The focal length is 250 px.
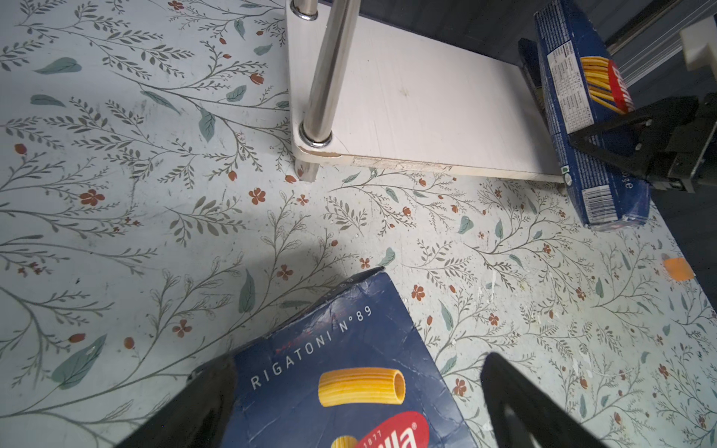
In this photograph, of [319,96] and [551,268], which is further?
[551,268]

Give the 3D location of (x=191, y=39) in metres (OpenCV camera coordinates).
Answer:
(-0.197, -0.204, 0.295)

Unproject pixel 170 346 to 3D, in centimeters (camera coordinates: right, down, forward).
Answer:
(-14.5, 8.7, 19.2)

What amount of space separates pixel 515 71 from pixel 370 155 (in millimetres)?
339

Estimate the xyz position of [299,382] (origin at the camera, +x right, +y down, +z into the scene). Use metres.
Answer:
(-0.037, 0.091, 0.155)

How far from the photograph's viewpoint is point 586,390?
1.024 feet

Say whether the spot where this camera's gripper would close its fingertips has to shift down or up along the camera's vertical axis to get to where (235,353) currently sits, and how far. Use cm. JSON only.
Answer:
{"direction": "down", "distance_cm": 2.0}

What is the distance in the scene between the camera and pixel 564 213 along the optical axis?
42.9 centimetres

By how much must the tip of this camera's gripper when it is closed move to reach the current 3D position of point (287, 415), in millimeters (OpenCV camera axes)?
(-41, 54, 53)

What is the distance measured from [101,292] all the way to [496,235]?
0.423 m

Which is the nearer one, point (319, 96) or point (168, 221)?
point (319, 96)

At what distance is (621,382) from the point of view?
337 mm

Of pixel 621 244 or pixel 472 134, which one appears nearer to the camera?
pixel 472 134

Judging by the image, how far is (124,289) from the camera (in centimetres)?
19.5

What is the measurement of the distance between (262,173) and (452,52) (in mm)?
312

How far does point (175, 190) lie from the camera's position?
23.2 centimetres

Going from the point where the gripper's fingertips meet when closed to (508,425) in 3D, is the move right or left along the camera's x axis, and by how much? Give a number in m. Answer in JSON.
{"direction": "right", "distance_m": 0.049}

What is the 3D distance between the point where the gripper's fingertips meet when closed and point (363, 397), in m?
0.089

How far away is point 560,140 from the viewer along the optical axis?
30.3 centimetres

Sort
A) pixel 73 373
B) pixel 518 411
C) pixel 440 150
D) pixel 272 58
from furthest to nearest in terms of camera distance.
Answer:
pixel 272 58 → pixel 440 150 → pixel 73 373 → pixel 518 411

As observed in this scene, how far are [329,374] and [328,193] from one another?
17.5 centimetres

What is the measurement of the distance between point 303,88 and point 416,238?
0.195 metres

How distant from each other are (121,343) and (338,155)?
0.703 feet

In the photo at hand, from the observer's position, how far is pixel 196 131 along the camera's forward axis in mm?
259

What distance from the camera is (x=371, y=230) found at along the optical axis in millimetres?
288

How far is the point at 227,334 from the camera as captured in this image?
8.15 inches

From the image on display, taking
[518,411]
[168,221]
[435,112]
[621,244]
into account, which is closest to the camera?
[518,411]
